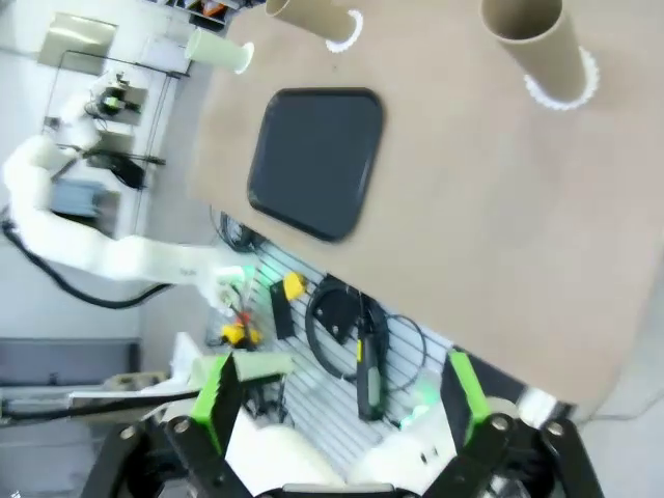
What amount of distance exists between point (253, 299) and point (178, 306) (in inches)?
101.98

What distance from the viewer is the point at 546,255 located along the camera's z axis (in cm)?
38.6

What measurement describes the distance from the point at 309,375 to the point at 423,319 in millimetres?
466

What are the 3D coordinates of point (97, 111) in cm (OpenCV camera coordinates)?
(-70.4, -44.6, 89.9)

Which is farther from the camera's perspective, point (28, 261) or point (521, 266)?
point (28, 261)

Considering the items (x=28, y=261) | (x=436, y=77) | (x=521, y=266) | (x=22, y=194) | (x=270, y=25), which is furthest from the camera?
(x=28, y=261)

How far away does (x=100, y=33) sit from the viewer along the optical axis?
291.9cm

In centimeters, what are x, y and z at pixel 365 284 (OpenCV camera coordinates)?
(4.9, 3.6, 57.8)

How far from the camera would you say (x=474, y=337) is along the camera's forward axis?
1.464ft

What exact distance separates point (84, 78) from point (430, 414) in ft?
14.118

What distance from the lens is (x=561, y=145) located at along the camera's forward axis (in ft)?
1.210

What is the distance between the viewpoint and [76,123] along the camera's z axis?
921 mm

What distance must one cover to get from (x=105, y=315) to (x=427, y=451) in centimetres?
456.8

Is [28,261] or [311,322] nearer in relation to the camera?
[311,322]

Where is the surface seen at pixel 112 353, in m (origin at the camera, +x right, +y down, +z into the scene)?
(-2.939, 1.219, 4.300)

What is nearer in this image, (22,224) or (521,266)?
(521,266)

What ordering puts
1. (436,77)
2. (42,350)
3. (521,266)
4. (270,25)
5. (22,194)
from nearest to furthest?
(521,266) → (436,77) → (22,194) → (270,25) → (42,350)

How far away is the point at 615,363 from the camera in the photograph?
0.317m

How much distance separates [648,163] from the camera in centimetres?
29.3

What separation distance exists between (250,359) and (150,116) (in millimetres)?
3881

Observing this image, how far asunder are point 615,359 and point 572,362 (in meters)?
0.053

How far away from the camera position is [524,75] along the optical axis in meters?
0.396

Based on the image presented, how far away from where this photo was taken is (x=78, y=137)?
94.8 centimetres
